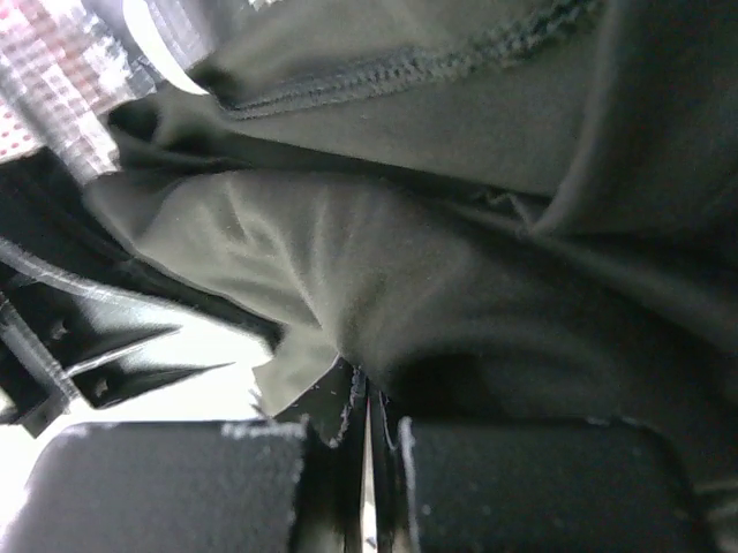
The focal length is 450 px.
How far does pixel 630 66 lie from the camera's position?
71 mm

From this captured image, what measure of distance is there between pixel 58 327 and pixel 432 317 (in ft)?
0.50

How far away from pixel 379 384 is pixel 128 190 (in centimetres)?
11.4

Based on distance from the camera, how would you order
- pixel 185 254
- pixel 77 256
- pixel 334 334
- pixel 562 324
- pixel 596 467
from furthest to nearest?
pixel 77 256 → pixel 185 254 → pixel 334 334 → pixel 562 324 → pixel 596 467

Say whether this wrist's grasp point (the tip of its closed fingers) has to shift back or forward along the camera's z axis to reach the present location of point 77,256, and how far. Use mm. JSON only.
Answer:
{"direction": "forward", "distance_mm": 20}

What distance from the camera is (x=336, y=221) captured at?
0.11m

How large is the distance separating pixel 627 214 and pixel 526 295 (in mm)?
25

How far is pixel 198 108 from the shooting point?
0.472 ft

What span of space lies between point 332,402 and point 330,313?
2.9cm

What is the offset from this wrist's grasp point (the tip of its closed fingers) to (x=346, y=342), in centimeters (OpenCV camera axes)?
(-0.5, -0.4, -3.7)

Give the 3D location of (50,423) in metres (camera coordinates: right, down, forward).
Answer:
(-0.131, 0.057, 0.180)

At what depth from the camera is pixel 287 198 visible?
0.12 m

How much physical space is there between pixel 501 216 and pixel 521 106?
0.02 m

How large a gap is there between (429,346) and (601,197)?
4.5 cm

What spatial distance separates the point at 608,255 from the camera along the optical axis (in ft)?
0.30

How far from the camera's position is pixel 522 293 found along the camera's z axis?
0.09 meters

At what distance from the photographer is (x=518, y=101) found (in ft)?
0.29

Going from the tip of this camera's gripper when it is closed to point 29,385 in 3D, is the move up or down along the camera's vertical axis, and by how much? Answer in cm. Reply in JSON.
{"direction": "down", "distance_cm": 2.1}

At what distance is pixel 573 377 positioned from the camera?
0.09 metres

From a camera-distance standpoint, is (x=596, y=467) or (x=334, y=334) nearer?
(x=596, y=467)

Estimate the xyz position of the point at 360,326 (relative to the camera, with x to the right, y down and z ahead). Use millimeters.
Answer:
(-3, 11, 109)

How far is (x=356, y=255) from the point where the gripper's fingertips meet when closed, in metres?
0.05

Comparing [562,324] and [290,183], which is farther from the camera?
[290,183]

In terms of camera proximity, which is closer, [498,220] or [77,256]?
[498,220]

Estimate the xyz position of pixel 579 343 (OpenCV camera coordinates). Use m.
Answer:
(0.041, 0.012, 0.090)

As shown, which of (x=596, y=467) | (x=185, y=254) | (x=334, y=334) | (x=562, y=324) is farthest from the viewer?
(x=185, y=254)

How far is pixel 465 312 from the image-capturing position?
0.316 ft
